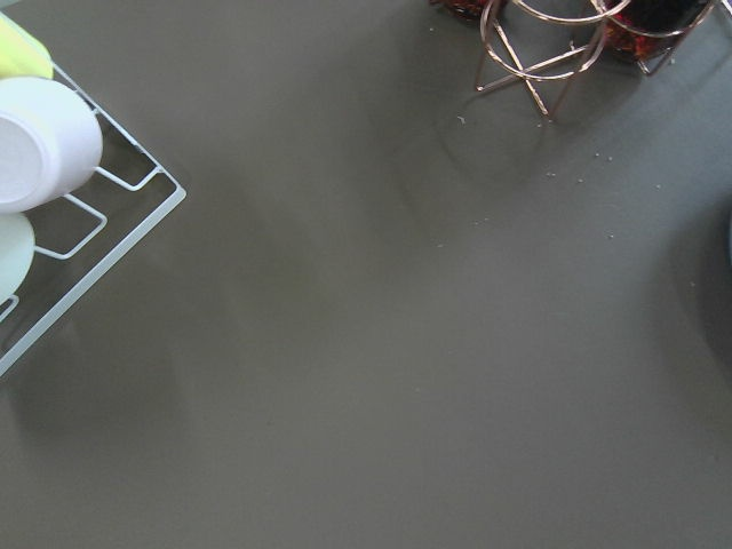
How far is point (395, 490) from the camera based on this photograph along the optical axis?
0.366 m

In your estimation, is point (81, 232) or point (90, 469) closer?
point (90, 469)

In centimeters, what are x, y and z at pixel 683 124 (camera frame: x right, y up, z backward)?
(24.8, 12.0, -41.4)

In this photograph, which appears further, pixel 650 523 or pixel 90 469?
pixel 90 469

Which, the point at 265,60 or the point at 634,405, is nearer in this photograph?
the point at 634,405

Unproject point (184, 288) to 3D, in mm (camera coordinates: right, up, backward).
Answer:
(-139, -9, -406)

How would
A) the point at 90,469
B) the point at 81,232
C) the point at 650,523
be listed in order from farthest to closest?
the point at 81,232 > the point at 90,469 > the point at 650,523

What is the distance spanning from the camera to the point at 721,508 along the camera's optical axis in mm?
353

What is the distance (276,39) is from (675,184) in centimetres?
34.0

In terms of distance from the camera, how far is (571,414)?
371mm

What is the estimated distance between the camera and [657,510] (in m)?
0.355

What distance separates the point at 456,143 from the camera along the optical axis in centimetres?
42.1

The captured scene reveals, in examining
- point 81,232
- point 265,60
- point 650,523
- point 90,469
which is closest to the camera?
point 650,523

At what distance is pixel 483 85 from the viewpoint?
43.0 centimetres

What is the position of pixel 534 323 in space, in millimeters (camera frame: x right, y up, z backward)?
(122, -33, -386)

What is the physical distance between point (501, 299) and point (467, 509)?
0.486ft

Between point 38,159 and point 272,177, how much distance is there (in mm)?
178

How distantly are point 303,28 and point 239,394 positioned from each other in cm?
30.5

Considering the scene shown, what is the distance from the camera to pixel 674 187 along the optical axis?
1.324 feet

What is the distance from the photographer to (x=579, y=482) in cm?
36.1

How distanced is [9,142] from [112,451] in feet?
0.739

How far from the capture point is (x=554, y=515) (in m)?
0.357

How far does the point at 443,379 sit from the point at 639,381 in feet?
0.451
